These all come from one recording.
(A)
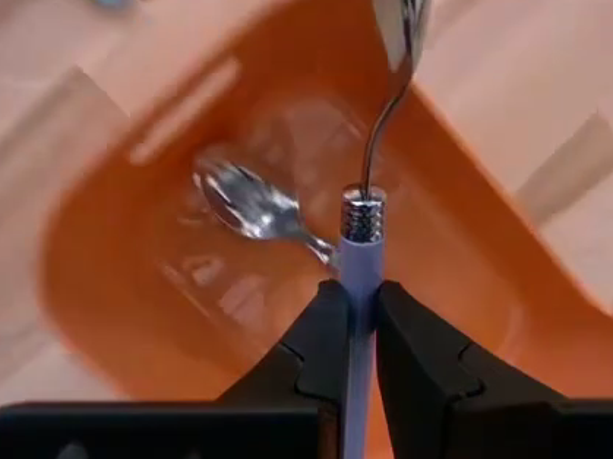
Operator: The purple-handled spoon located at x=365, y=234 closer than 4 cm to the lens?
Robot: no
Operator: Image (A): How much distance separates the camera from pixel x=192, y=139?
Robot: It's 19.9 cm away.
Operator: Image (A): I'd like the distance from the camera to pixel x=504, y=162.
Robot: Looks like 24.1 cm.
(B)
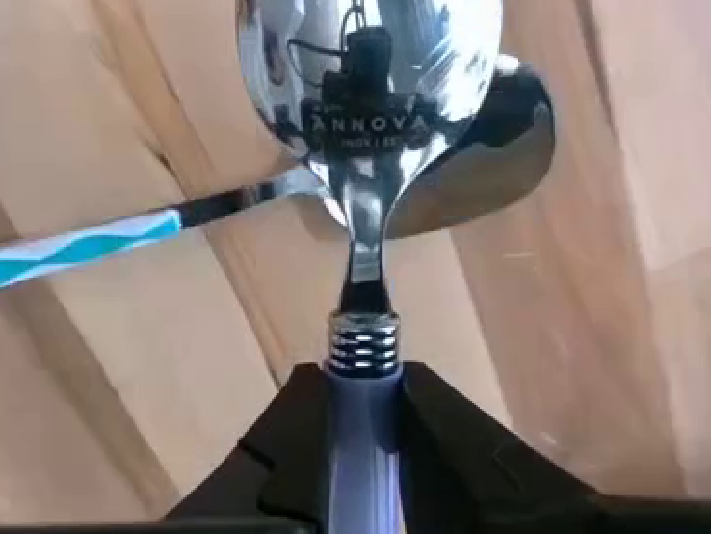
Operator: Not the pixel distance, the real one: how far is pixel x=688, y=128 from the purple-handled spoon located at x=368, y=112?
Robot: About 9.9 cm.
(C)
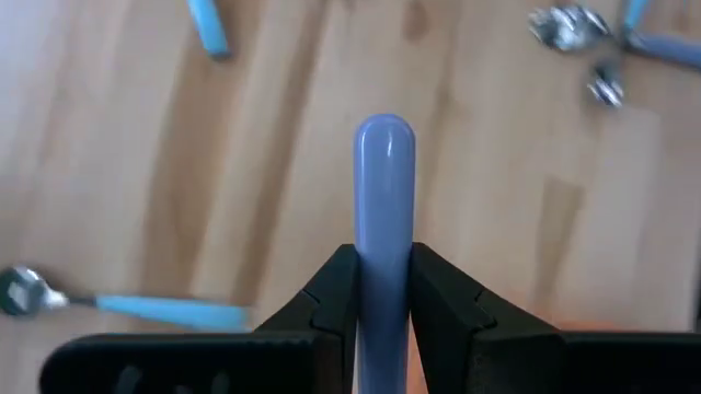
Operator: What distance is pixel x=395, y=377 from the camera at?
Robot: Its depth is about 10.1 cm.
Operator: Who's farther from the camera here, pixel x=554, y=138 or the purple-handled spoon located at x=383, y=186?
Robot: Pixel x=554, y=138 sits farther back.
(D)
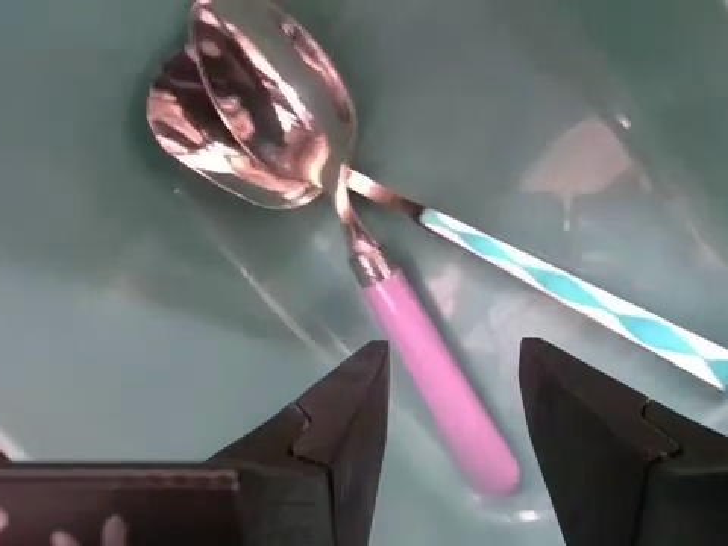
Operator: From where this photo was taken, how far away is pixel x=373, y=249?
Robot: 14.0 cm.
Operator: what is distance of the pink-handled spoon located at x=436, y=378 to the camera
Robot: It's about 14.6 cm away.
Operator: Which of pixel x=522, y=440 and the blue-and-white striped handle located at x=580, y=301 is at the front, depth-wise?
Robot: I'd say the blue-and-white striped handle located at x=580, y=301.
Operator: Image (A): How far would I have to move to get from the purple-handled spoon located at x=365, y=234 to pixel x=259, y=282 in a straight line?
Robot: Looks like 13.1 cm.
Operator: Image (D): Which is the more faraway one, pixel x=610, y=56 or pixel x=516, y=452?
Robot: I think pixel x=516, y=452.
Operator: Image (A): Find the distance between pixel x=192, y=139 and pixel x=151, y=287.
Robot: It's about 6.6 cm.
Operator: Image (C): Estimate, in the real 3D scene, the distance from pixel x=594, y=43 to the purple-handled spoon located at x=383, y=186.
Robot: Around 27.5 cm.
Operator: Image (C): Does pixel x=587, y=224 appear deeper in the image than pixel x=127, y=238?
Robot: yes
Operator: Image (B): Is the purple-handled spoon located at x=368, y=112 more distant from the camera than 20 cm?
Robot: no
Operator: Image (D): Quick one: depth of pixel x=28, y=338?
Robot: Estimated at 10.5 cm.
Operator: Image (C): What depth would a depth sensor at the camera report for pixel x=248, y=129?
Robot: 23.7 cm.
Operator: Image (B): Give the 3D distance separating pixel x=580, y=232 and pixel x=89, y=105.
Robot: 11.8 cm
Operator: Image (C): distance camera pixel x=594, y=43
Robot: I'd say 26.9 cm.
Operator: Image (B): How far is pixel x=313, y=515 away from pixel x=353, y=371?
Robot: Around 3.5 cm, point to point.
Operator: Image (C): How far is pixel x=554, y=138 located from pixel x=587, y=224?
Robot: It comes to 6.8 cm.
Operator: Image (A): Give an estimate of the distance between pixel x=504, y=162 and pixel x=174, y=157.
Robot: Close to 16.2 cm.
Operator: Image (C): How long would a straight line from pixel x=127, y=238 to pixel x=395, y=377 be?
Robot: Estimated: 20.0 cm.
